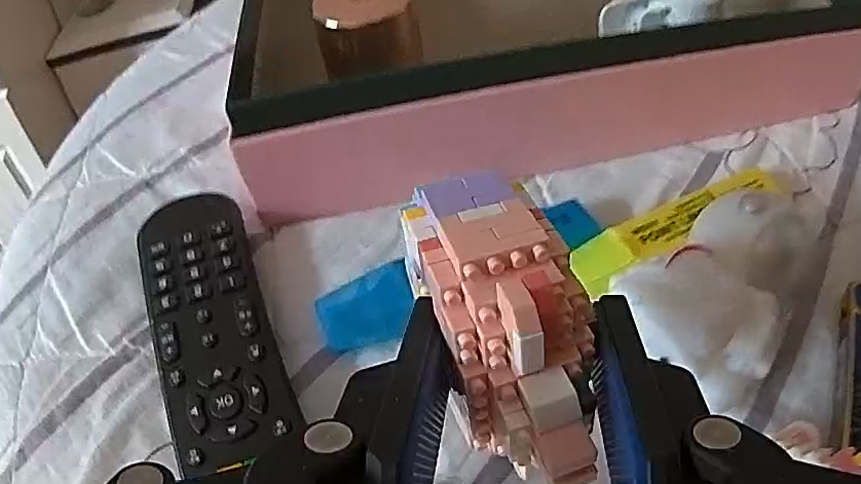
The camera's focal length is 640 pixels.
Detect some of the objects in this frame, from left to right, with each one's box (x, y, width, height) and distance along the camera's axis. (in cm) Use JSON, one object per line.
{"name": "black remote control", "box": [138, 193, 166, 285], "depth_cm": 16.8}
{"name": "white plush toy", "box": [610, 192, 208, 221], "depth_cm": 15.7}

